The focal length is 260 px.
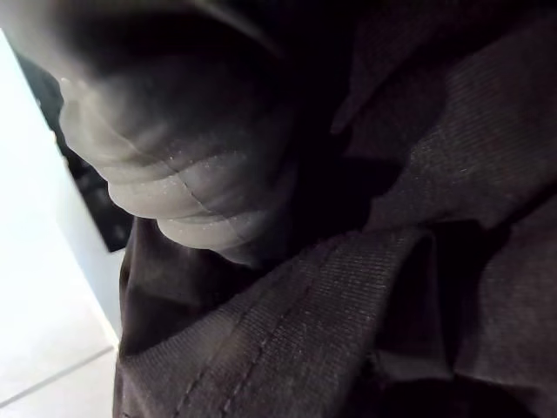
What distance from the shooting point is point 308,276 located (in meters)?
0.064

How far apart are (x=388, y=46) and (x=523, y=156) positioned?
0.043 meters

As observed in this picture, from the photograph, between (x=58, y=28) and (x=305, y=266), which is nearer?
(x=58, y=28)

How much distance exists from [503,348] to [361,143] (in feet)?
0.209

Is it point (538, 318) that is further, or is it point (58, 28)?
point (538, 318)

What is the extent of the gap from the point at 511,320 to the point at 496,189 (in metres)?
0.033

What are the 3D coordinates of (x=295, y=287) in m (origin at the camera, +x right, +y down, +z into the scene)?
(0.006, 0.016, 0.063)

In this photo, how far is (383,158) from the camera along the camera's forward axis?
0.236 ft

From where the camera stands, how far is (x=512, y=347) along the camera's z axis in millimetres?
65

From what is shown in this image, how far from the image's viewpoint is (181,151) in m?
0.053

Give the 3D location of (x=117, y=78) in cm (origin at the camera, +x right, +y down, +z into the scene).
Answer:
(-2.6, -2.4, 4.4)

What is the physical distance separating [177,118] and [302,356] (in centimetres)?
5.3

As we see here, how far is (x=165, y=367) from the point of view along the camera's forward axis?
6.4cm

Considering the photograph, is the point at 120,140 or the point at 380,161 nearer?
the point at 120,140

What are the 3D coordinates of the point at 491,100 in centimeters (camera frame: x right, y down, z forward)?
(5.2, -2.8, 6.2)

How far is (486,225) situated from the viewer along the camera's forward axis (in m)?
0.068

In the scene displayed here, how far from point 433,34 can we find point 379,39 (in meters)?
0.012

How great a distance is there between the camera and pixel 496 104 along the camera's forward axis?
62 millimetres

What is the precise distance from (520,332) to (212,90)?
0.299ft

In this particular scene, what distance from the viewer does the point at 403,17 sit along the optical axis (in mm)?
63

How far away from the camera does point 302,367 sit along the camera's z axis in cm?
5.3
